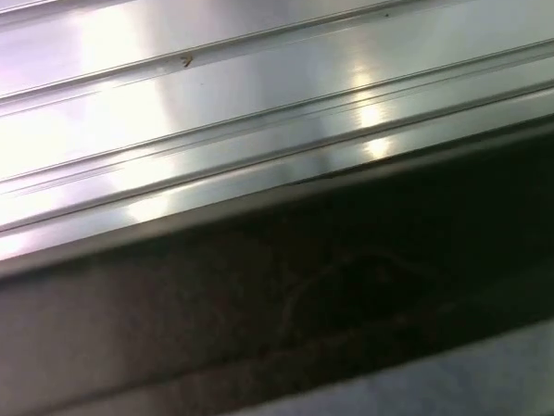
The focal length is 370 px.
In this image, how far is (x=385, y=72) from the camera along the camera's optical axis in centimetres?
20.0

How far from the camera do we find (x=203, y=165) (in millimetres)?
197

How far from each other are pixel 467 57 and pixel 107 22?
0.628 feet

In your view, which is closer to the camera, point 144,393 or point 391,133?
point 144,393

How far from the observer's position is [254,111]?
199 mm

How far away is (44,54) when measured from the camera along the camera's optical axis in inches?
7.09

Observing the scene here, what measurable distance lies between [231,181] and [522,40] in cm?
17.9

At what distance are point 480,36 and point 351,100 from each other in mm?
80

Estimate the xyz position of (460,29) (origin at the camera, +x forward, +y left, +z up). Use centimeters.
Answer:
(20.0, -10.0, 9.8)

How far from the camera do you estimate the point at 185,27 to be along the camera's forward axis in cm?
18.7

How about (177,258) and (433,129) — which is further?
(433,129)

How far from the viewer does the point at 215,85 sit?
19.7 cm

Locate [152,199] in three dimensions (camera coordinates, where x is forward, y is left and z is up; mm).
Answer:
(194, 66, 4)

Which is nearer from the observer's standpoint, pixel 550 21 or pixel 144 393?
pixel 144 393

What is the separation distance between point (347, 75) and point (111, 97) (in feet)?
0.411

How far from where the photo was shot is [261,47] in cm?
19.5

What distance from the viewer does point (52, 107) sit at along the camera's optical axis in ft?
0.605

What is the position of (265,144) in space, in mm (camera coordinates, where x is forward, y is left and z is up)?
(199, 6, 35)

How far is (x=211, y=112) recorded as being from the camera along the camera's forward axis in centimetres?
19.8

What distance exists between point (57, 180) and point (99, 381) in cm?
10.4

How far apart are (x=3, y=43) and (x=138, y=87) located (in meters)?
0.065
